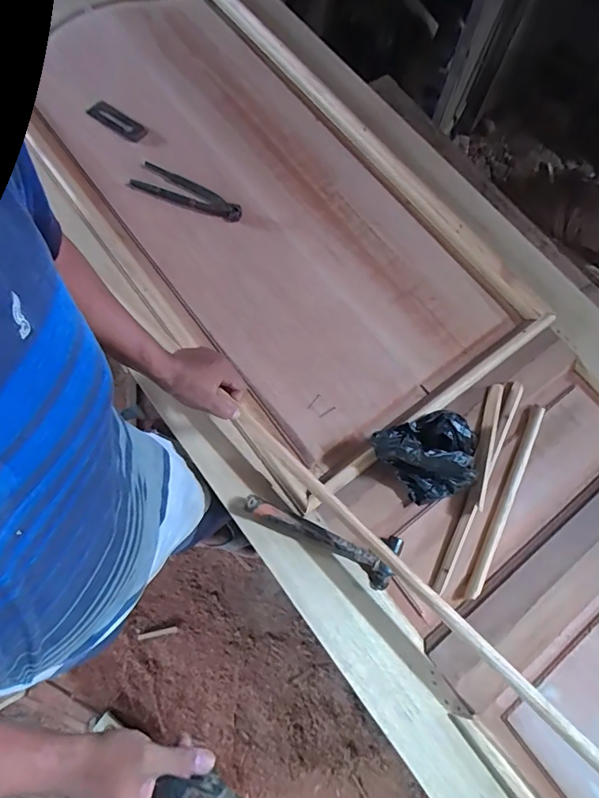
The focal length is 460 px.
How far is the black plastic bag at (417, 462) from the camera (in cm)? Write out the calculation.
Edge pixels: (377, 460), (468, 423)
Physical size ≈ 14.9 cm
Size in pixels = √((468 − 377)² + (460 − 423)²) = 98 px
Distance = focal length × physical size / size in pixels = 460 × 14.9 / 98 = 69.9 cm
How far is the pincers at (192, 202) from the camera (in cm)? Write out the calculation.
Edge pixels: (132, 179), (238, 221)
Physical size ≈ 22.1 cm
Size in pixels = √((238 − 132)² + (221 − 179)²) = 114 px
Distance = focal length × physical size / size in pixels = 460 × 22.1 / 114 = 89.2 cm
